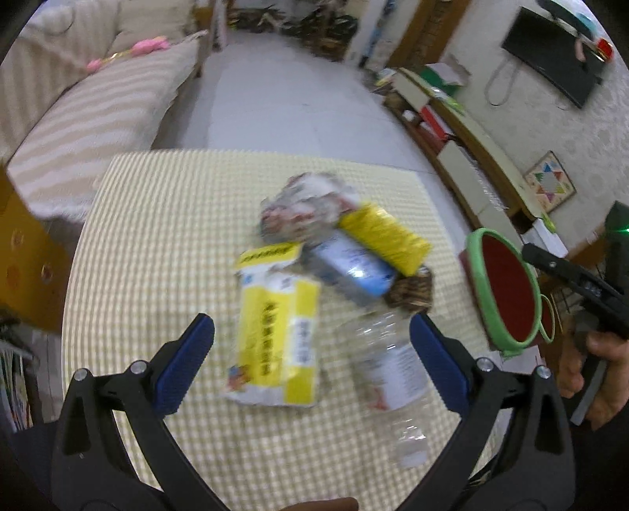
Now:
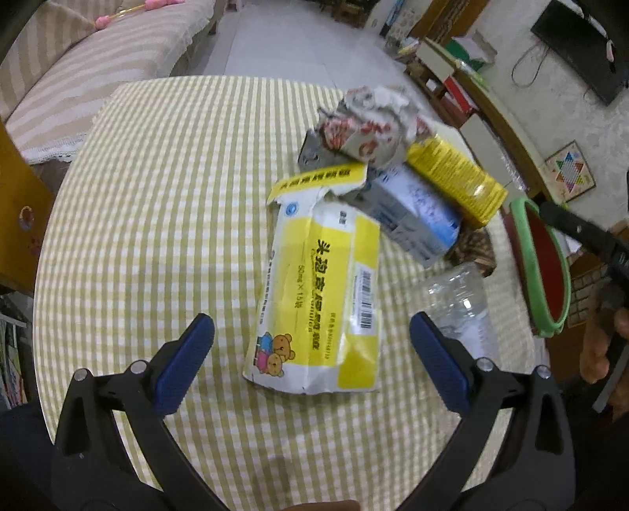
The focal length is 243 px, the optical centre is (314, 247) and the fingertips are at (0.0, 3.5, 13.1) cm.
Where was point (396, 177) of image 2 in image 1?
[334, 244]
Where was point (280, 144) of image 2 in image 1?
[246, 219]
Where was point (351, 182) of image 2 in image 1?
[287, 259]
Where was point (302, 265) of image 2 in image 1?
[255, 319]
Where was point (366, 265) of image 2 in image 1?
[305, 317]
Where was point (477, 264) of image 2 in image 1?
[407, 307]
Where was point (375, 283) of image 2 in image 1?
[316, 328]
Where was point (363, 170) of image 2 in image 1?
[296, 249]
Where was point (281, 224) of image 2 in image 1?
[242, 290]
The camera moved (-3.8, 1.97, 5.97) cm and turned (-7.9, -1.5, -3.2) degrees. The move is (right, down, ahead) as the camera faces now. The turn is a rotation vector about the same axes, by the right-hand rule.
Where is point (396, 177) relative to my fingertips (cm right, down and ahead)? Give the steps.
In image 1: (334, 244)
Lens distortion: too large to triangulate
Estimated depth ≈ 17.6 cm
Right of the camera ≈ 6.5 cm
Down from the camera ≈ -5.4 cm
From the fingertips = (right, down, depth) − fingertips = (6.5, -5.4, 17.6) − (0.0, 3.5, 13.1) = (6.5, -8.9, 4.5) cm
If I closed now, would that point be between the fingertips? no
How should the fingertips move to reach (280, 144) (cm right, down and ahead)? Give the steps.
In image 1: (246, 219)
Lens distortion: too large to triangulate
Estimated depth ≈ 20.5 cm
Right of the camera ≈ -3.0 cm
Down from the camera ≈ -9.3 cm
From the fingertips = (right, down, depth) − fingertips = (-3.0, -9.3, 20.5) − (0.0, 3.5, 13.1) = (-3.0, -12.8, 7.4) cm
If I closed now, would that point be between the fingertips? no
